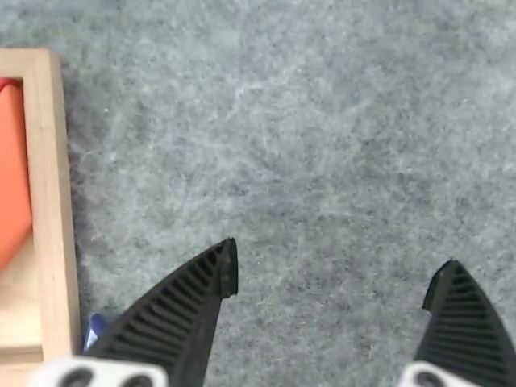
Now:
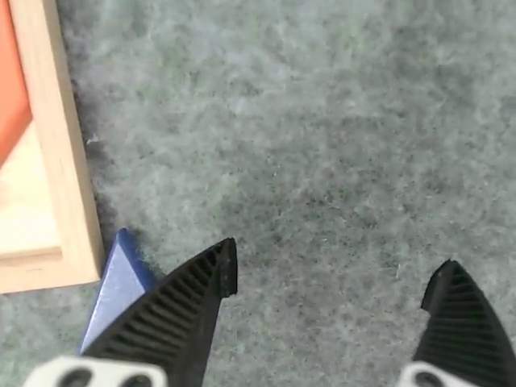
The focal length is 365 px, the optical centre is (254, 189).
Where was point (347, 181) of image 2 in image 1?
[323, 268]
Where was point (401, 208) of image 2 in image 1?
[371, 293]
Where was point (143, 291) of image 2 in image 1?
hidden
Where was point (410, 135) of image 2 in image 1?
[378, 229]
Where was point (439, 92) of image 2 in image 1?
[401, 193]
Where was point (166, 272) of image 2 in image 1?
hidden
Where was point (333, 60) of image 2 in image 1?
[310, 164]
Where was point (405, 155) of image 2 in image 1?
[374, 246]
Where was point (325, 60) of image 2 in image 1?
[303, 164]
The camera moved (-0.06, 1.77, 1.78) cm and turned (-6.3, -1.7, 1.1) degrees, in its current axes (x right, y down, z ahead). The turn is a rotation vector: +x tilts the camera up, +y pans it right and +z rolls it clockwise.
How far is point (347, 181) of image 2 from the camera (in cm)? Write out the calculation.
Same point in image 1: (323, 268)
Lens distortion: small
With the camera's turn undone = (323, 268) rotated by (6.3, 1.7, -1.1) degrees = (334, 226)
Disparity in y = 226 − 181 = 45 px
Pixels from centre = 226 − 189 = 37 px
Depth = (focal length × move down − pixels from centre × move ahead) / disparity = (365 × 1.77 − 37 × 1.78) / 45 = (646.05 − 65.86) / 45 = 580.19 / 45 = 12.9 cm
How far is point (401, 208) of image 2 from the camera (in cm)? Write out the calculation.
Same point in image 1: (371, 293)
Lens distortion: small
With the camera's turn undone = (371, 293) rotated by (6.3, 1.7, -1.1) degrees = (382, 249)
Disparity in y = 249 − 208 = 41 px
Pixels from centre = 249 − 189 = 60 px
Depth = (focal length × move down − pixels from centre × move ahead) / disparity = (365 × 1.77 − 60 × 1.78) / 41 = (646.05 − 106.8) / 41 = 539.25 / 41 = 13.2 cm
